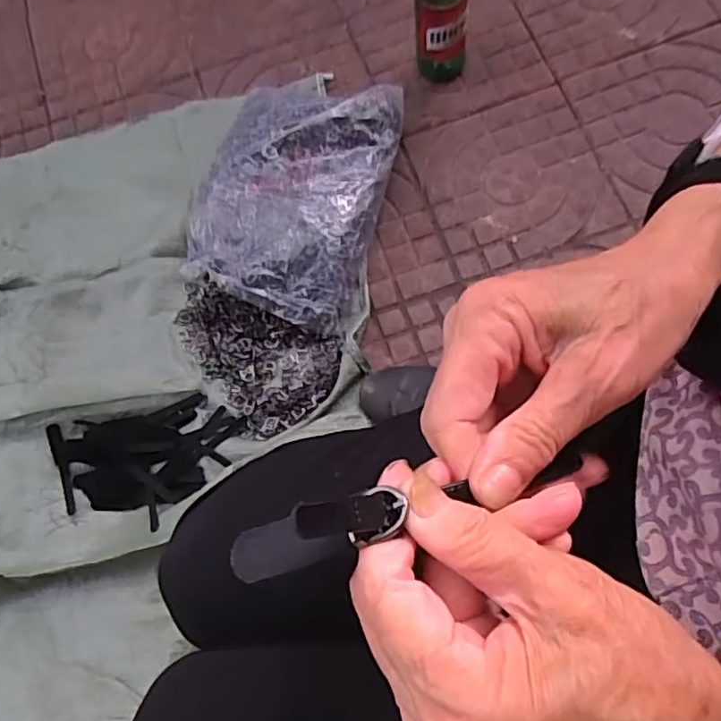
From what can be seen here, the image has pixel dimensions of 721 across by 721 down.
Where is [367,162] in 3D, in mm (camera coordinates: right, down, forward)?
(8, -259, 855)

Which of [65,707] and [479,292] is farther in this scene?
[65,707]

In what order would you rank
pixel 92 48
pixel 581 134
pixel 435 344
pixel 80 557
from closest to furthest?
pixel 80 557 → pixel 435 344 → pixel 581 134 → pixel 92 48

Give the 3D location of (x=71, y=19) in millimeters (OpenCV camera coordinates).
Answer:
(-460, -535, 1036)

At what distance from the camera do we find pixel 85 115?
974 millimetres

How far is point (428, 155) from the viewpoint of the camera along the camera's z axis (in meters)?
0.894

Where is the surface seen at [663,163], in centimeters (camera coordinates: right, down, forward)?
(41.6, -26.6, 88.8)

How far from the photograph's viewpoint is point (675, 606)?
0.287 meters

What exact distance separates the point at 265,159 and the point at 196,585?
2.006 ft

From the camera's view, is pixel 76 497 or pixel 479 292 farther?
pixel 76 497

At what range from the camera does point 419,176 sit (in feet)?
2.918

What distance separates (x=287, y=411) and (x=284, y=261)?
18.9cm

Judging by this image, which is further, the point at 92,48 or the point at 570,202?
the point at 92,48

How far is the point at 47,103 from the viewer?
98.0 centimetres

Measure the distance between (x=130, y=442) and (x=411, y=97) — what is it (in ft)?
2.056

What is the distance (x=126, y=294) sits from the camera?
83.9 centimetres

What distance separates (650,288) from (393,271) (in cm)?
63.3

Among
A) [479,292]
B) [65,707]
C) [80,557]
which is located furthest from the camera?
[80,557]

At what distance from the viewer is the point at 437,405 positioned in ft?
0.734

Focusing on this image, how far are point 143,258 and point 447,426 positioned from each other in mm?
733

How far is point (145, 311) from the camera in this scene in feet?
2.739

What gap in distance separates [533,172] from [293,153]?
1.086 feet

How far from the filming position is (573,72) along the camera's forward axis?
93.7 cm
